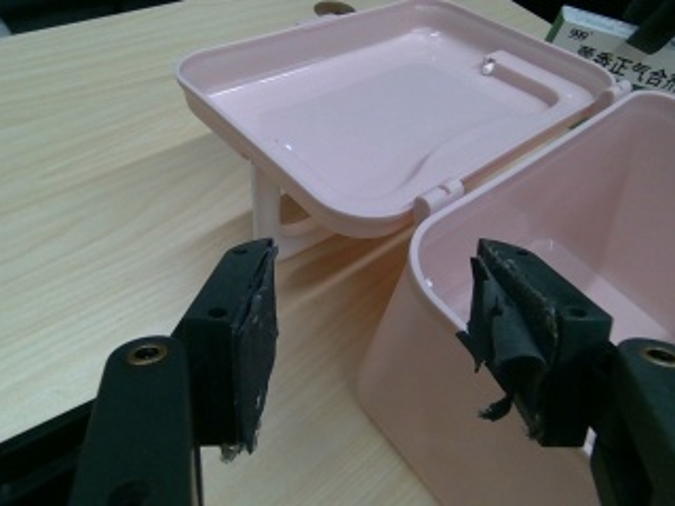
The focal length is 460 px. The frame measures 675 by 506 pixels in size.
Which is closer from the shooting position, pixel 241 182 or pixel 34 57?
pixel 241 182

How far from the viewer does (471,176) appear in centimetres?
19.9

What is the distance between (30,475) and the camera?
0.202ft

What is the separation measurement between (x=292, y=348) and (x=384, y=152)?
0.122 meters

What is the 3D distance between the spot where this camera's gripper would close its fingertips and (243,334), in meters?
0.046

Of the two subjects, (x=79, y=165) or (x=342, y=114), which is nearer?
(x=342, y=114)

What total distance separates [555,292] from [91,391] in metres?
0.232

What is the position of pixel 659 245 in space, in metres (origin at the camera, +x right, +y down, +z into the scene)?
(0.204, -0.005, 0.288)

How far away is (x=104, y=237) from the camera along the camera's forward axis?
28.8 cm

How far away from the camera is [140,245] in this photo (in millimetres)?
288

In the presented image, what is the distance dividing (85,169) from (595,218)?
35.4 centimetres

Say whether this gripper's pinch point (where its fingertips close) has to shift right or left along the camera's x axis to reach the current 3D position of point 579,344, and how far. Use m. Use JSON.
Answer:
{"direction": "right", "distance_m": 0.029}

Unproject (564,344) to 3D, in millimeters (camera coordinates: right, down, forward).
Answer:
(37, 15, 74)

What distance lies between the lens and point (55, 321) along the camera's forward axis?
25.1 cm

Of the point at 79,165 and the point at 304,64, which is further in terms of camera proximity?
the point at 79,165

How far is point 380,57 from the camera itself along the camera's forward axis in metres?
0.307

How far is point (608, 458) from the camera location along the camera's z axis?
0.070 m

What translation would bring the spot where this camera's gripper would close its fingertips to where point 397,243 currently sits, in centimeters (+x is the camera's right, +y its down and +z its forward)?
(3.2, -1.3, 21.2)

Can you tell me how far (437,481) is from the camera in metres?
0.215

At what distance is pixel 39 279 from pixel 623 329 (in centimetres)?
36.9

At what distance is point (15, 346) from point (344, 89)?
23.2 centimetres

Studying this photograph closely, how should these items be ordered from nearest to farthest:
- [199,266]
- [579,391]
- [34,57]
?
[579,391], [199,266], [34,57]

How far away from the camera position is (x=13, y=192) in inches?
11.68

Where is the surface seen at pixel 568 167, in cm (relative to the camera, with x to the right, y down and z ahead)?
(12.5, -4.6, 24.7)

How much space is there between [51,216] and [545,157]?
11.45 inches

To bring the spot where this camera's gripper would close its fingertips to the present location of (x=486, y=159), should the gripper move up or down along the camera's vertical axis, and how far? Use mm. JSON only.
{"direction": "up", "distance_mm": 50}

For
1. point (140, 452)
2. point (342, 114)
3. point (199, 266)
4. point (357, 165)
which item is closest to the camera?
point (140, 452)
